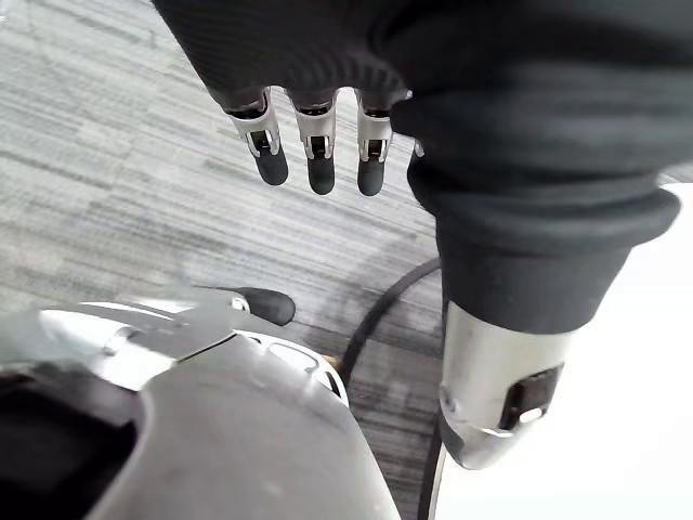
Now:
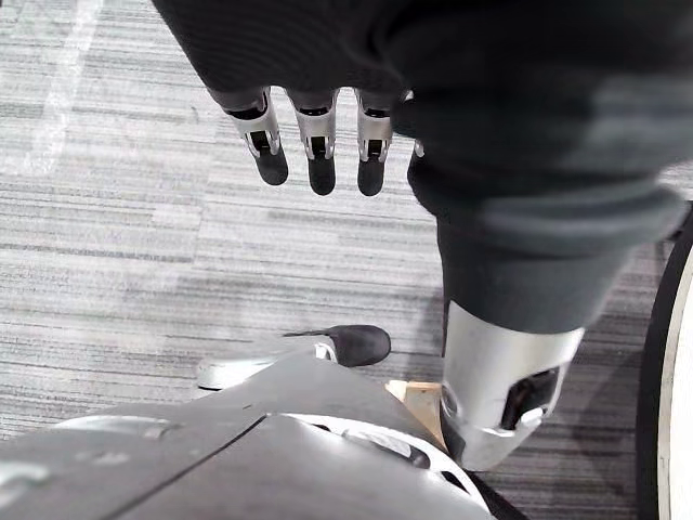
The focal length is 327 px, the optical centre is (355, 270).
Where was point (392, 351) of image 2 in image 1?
[295, 320]
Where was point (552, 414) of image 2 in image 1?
[423, 404]
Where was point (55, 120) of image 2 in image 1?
out of view
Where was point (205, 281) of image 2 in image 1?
[119, 212]
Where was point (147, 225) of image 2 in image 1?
[70, 140]
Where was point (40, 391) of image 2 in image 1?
out of view
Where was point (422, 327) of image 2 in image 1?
[328, 305]
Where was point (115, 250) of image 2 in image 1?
[28, 157]
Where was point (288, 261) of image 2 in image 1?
[214, 214]
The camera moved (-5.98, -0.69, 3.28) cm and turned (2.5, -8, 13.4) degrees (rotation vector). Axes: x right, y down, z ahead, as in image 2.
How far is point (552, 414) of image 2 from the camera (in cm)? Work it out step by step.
In image 1: (423, 404)
Lens distortion: small
Corrected for the turn = (423, 404) rotated by (-2.5, 8, -13.4) degrees = (507, 401)
Parallax in x = 507 − 552 = -45 px
Pixels from centre = 507 − 355 = 152 px
Depth = (focal length × move right − pixels from centre × move ahead) / parallax = (327 × (-5.98) − 152 × 3.28) / (-45) = (-1955.46 − 498.56) / (-45) = -2454.02 / (-45) = 54.5 cm
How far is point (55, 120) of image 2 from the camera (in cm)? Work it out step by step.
In image 1: out of view, so can't triangulate
Estimated depth ≈ 61.1 cm
